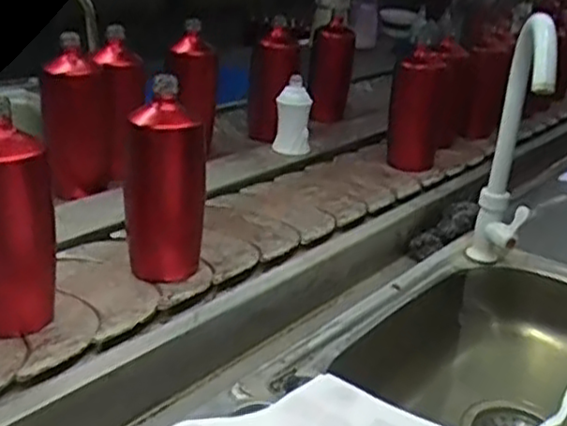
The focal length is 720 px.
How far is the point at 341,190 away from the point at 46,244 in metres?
0.543

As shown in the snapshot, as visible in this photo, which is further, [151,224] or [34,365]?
[151,224]

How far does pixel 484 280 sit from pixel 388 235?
136 millimetres

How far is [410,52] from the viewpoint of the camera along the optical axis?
4.075ft

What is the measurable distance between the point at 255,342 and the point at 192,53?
59.7cm

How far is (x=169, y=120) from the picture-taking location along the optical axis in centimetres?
74.0

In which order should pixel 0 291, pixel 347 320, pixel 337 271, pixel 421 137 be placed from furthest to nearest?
pixel 421 137 → pixel 337 271 → pixel 347 320 → pixel 0 291

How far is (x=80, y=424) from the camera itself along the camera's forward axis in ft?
1.985

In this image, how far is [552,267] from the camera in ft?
3.052

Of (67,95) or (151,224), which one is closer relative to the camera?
(151,224)

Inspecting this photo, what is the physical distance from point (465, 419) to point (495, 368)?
18.4 centimetres

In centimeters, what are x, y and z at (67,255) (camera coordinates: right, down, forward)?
(-24.5, 4.8, 81.9)

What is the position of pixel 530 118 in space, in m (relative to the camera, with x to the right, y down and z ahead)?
(0.525, -0.200, 1.537)

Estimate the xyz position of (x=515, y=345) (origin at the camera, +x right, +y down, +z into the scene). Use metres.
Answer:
(0.277, 0.158, 0.864)

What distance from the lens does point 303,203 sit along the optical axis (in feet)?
3.429

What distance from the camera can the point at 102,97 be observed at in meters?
0.978

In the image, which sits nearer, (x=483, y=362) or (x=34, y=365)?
(x=34, y=365)

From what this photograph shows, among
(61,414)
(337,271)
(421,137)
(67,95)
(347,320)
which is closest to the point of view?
(61,414)

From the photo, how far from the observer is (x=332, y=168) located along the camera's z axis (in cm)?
120.9

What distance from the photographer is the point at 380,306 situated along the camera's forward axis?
809 mm

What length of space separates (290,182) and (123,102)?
288 mm

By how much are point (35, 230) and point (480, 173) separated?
802 millimetres

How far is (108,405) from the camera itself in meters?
0.624
